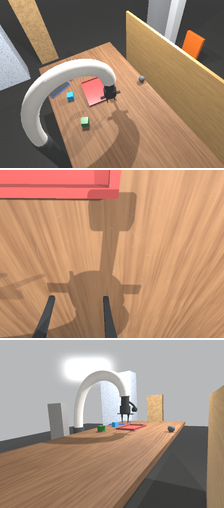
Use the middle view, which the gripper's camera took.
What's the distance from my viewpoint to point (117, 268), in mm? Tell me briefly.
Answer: The distance between the lens and point (117, 268) is 184 mm.
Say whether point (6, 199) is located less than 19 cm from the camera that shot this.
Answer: yes
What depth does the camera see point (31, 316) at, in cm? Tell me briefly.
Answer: In this image, the depth of point (31, 316) is roughly 24.6 cm.
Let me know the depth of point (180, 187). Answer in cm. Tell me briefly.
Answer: From the lens, point (180, 187) is about 13.2 cm away.
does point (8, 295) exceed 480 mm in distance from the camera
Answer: no
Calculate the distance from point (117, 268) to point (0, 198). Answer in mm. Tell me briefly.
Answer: The estimated distance from point (0, 198) to point (117, 268) is 139 mm.
